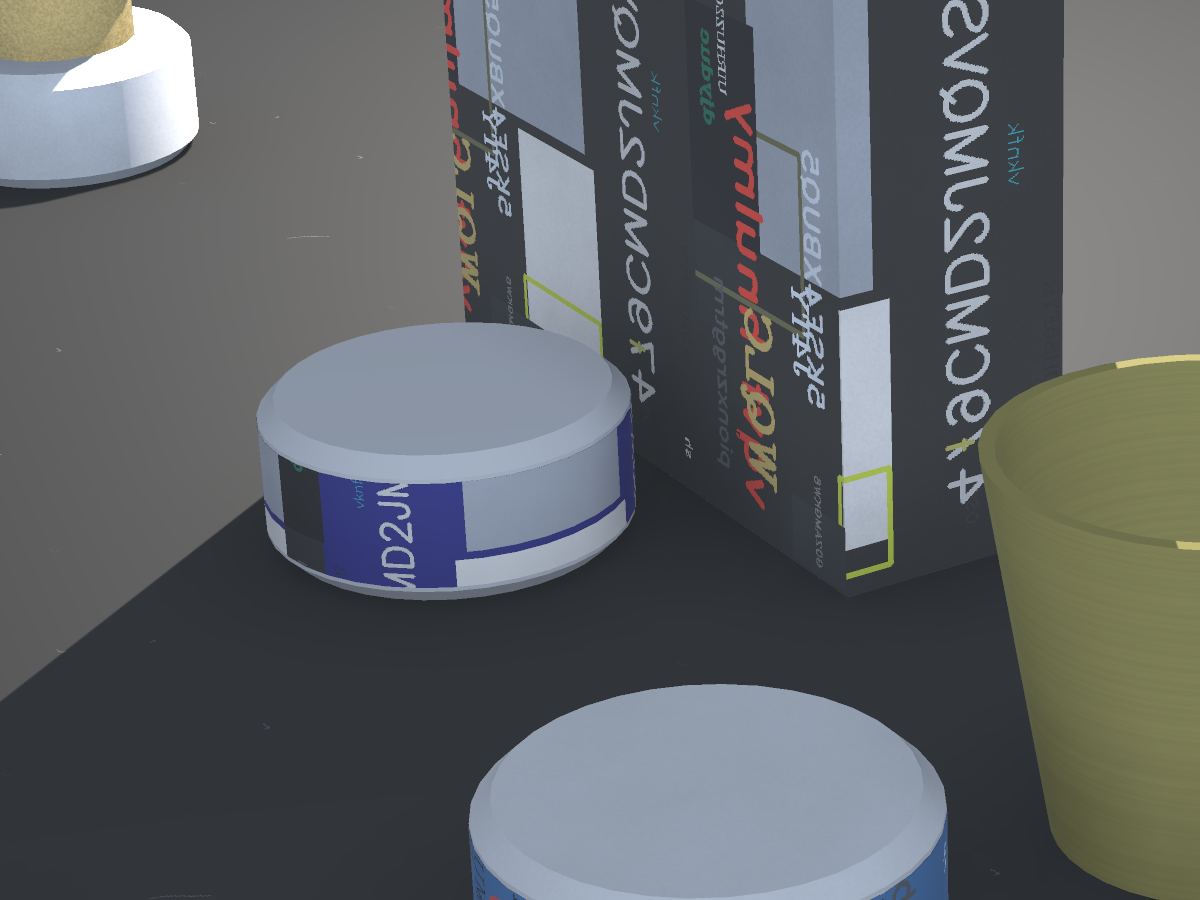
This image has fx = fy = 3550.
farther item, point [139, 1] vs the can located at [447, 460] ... point [139, 1]
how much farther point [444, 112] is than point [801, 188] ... 34.6 cm
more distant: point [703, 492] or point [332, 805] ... point [703, 492]
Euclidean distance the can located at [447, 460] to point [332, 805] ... 9.7 cm
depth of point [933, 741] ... 71.4 cm
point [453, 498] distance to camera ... 77.0 cm
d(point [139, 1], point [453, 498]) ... 49.7 cm
